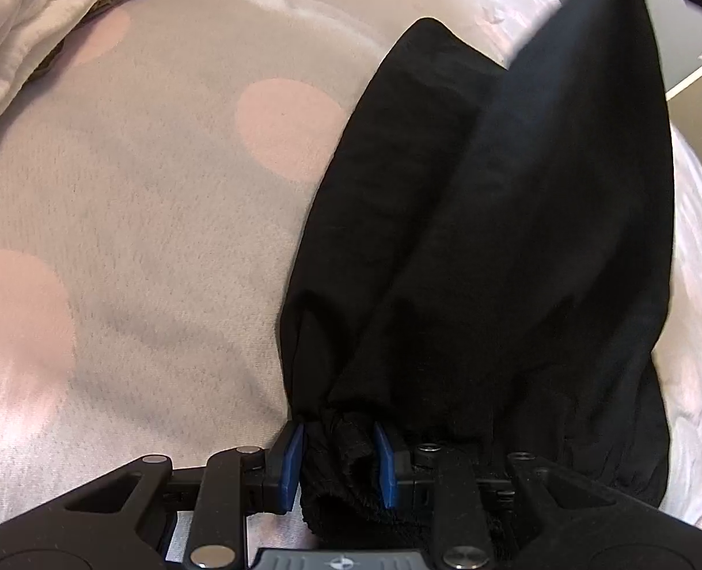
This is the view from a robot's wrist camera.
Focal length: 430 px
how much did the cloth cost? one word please unknown
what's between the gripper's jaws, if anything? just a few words a bunched bit of black fabric
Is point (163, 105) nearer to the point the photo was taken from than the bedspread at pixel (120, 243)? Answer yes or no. No.
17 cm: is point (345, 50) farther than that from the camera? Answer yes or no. Yes.
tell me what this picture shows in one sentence a black gripper with blue-lined jaws is at a piece of black cloth, which lies on a pale bed cover with big pink dots.
